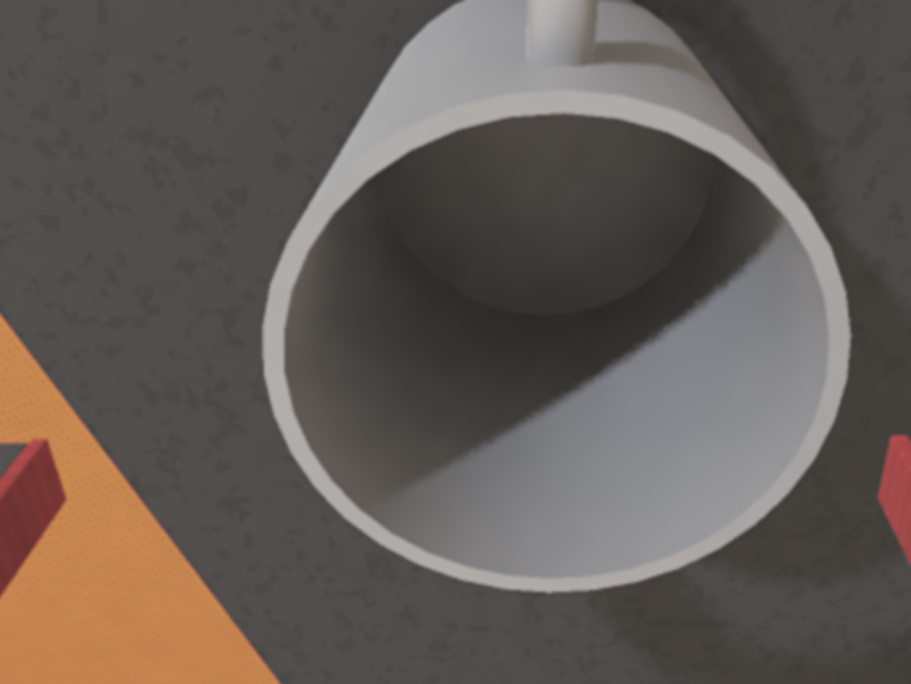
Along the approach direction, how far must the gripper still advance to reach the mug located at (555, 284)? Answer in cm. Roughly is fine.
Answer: approx. 11cm
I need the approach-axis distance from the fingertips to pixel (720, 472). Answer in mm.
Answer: approx. 29mm
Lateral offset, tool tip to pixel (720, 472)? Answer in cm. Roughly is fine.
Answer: right: 4cm
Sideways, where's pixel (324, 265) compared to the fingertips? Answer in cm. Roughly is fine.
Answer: left: 3cm
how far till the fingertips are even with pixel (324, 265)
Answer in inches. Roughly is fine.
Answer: approx. 2in
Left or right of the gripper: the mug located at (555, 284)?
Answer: right
